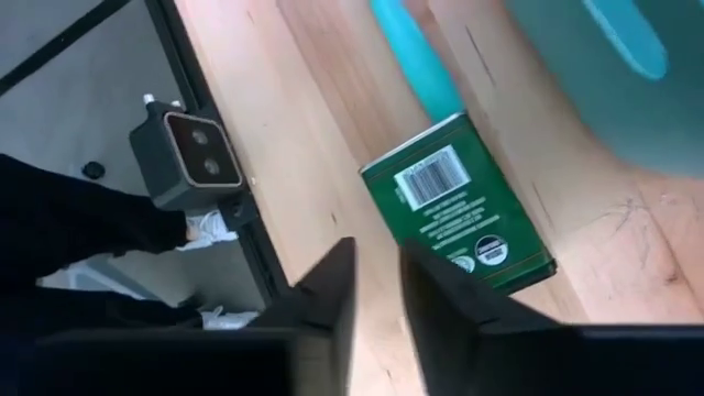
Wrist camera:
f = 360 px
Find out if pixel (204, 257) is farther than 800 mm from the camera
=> Yes
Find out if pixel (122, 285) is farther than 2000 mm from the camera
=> No
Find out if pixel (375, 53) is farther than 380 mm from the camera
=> No
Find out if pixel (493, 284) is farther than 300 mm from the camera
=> No
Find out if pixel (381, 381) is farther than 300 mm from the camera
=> No
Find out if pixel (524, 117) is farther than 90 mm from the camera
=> Yes
